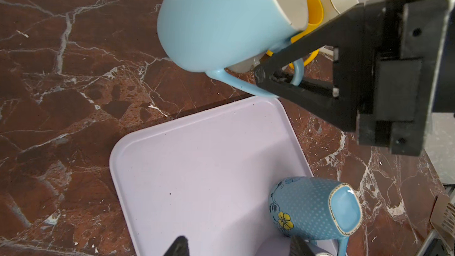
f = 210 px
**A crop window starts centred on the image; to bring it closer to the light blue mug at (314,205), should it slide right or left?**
right

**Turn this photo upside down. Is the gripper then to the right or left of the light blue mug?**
right

